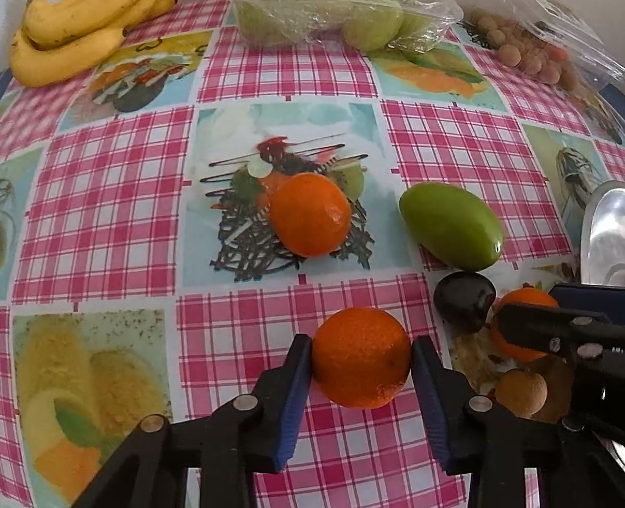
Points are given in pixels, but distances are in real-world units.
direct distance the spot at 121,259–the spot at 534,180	273 millimeters
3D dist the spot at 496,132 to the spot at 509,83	99 millimeters
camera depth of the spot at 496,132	204 millimeters
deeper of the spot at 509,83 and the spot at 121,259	the spot at 509,83
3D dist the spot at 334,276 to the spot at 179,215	87 millimeters
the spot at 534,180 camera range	190 millimeters
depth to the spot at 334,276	152 millimeters
